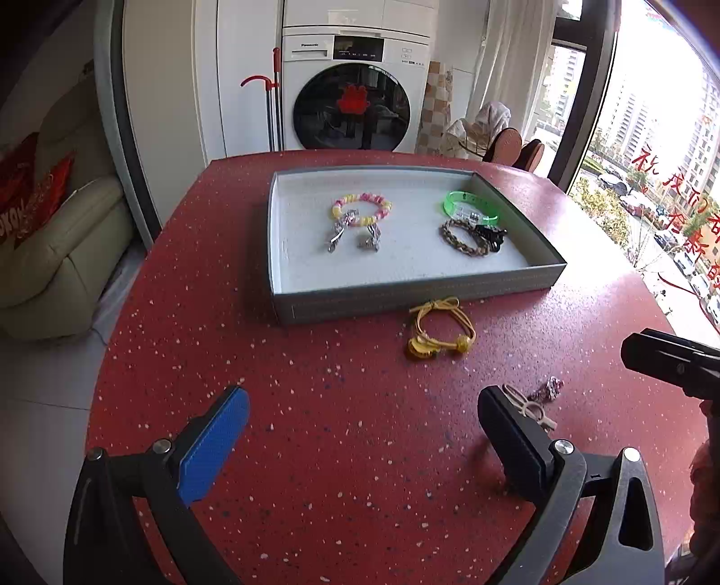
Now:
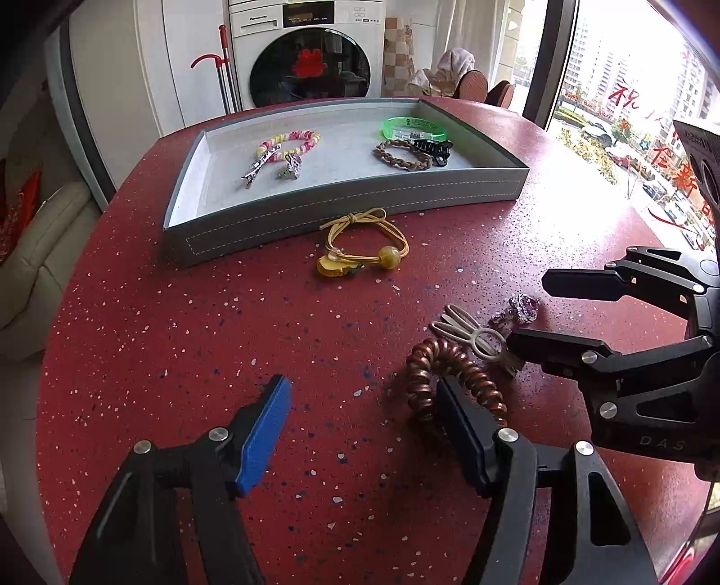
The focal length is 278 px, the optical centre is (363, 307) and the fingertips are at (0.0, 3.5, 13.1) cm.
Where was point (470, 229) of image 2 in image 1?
[517, 318]
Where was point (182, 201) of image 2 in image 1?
[273, 258]
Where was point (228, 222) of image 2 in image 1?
[332, 298]
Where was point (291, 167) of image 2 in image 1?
[374, 240]
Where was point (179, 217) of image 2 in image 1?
[275, 276]
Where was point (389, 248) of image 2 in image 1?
[464, 337]
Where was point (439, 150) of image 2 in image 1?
[495, 236]
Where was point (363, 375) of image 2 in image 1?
[445, 437]
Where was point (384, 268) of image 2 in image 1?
[459, 352]
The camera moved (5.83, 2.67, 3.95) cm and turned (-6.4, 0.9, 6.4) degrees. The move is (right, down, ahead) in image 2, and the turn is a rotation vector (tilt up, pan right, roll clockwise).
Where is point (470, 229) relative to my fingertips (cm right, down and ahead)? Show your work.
Match in image 1: (517, 318)
Lens distortion: too large to triangulate
Estimated depth: about 19.2 cm
Right of the camera: about 8.1 cm
Down from the camera: about -5.9 cm
From the fingertips = (right, down, depth) - fingertips = (8.1, -5.9, 19.2) - (0.0, 3.5, 13.1) = (8.1, -9.4, 6.1) cm
Between the fingers? no
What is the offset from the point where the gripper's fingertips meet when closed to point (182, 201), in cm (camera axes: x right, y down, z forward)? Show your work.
Match in image 1: (273, 258)
Lens distortion: too large to triangulate
Estimated depth: about 17.0 cm
Right of the camera: about -14.0 cm
Down from the camera: about -8.2 cm
From the fingertips = (right, down, depth) - fingertips = (-14.0, -8.2, 17.0) - (0.0, 3.5, 13.1) = (-14.0, -11.7, 3.9) cm
Between the fingers? no
